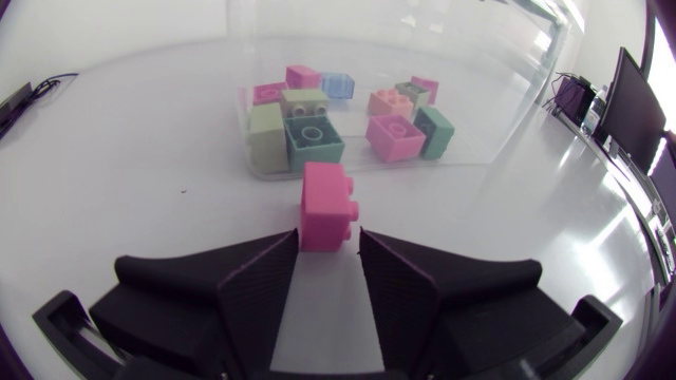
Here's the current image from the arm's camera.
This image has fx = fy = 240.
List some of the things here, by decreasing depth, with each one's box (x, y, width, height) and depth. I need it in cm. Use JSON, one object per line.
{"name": "teal toy block", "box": [248, 102, 40, 72], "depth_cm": 12.9}
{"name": "pink toy block", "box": [300, 162, 59, 90], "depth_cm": 9.2}

